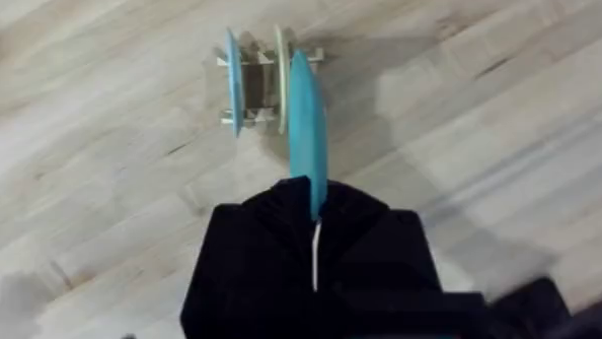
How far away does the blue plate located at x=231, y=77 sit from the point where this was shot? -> 0.340 m
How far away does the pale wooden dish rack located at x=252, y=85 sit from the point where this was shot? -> 0.456 m
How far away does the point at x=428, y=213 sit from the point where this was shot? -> 0.477 m
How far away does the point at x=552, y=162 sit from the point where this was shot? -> 0.466 m
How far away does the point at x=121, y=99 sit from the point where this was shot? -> 0.462 m
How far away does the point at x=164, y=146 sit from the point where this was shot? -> 0.469 m
